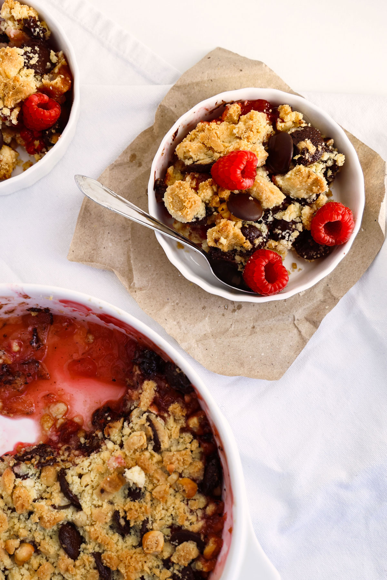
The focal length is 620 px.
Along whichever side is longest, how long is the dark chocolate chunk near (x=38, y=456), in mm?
23 mm

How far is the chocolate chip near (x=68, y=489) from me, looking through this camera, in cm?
33.3 cm

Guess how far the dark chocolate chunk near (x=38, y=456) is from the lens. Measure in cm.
35.2 cm

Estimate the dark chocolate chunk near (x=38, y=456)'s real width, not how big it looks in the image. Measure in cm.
1.3 cm

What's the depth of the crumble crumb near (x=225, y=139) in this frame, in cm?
35.3 cm

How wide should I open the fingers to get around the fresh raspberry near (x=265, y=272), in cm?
2.3 cm

